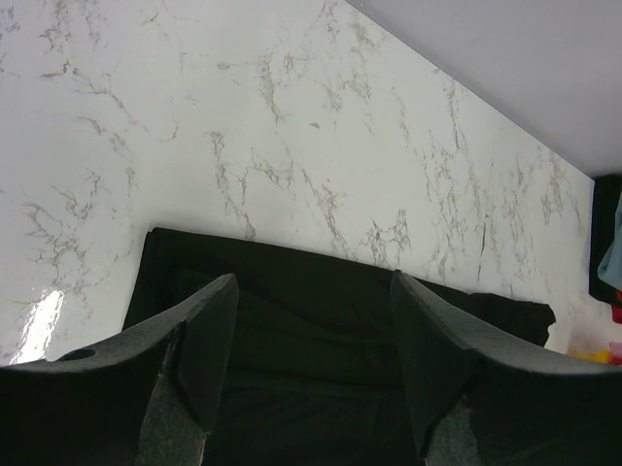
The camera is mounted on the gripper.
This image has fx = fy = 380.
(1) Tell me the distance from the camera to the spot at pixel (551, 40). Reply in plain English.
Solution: 0.454 metres or so.
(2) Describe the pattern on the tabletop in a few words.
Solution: White marble look with grey veins
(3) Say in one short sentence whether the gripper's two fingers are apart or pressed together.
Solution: The gripper's two fingers are apart.
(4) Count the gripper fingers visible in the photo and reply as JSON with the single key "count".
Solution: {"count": 2}
